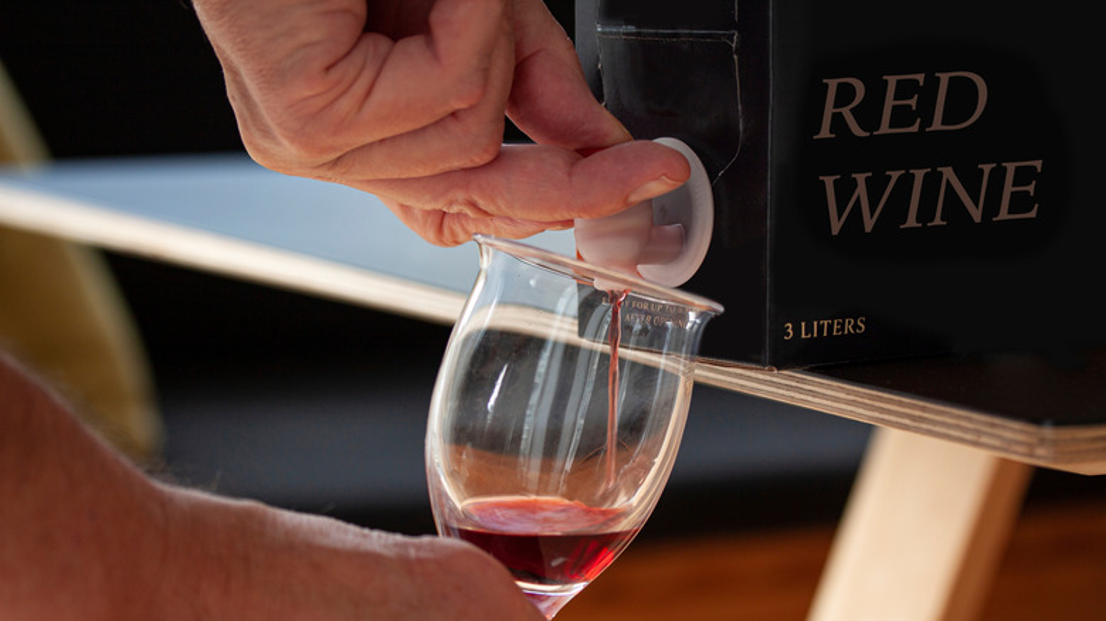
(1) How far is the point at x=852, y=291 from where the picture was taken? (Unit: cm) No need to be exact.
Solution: 58 centimetres.
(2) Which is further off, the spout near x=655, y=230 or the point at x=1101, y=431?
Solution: The spout near x=655, y=230.
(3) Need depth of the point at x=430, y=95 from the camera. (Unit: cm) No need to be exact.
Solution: 56 centimetres.
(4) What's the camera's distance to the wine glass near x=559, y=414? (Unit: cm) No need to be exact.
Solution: 50 centimetres.
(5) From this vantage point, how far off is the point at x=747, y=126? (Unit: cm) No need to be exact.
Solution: 56 centimetres.
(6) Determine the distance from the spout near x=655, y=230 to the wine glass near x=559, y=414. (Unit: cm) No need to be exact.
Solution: 9 centimetres.
